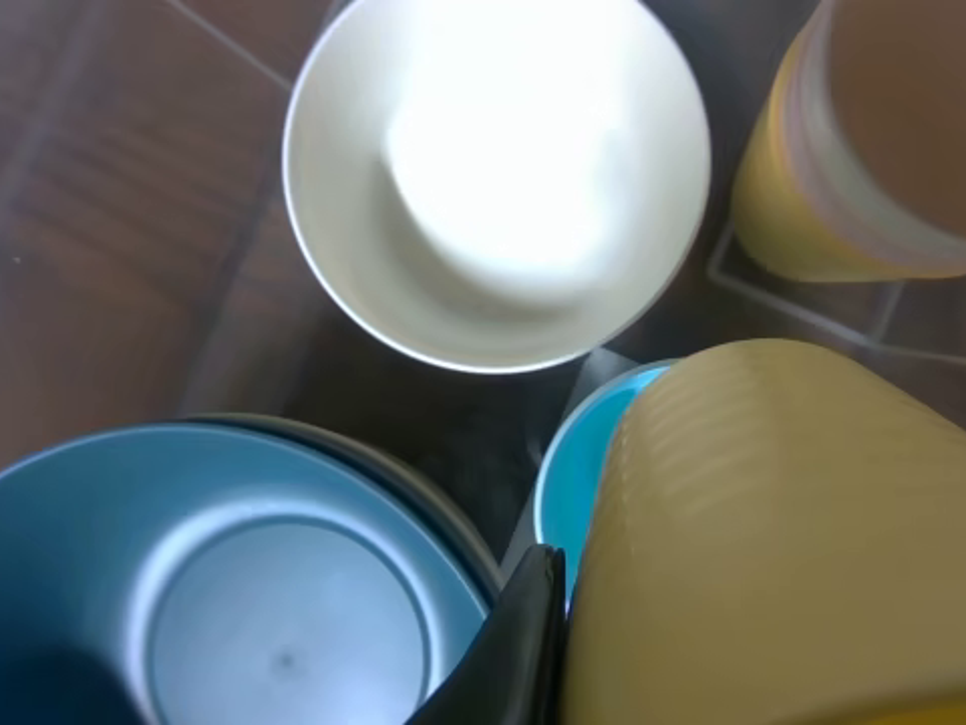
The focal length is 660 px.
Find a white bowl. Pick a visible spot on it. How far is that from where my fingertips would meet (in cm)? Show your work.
Where the fingertips would meet: at (566, 599), depth ≈ 9.5 cm
White bowl: at (500, 168), depth ≈ 22.3 cm
Forward = object depth - fingertip depth = 22.3 - 9.5 = 12.8 cm
Right of the fingertips ≈ -2.3 cm
Down from the fingertips ≈ -10.0 cm
Straight-line distance = sqrt(forward^2 + right^2 + down^2) = sqrt(12.8^2 + (-2.3)^2 + (-10.0)^2) = 16.4 cm
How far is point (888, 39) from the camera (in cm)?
12.8
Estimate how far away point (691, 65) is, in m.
0.254
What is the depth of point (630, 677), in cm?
5.9
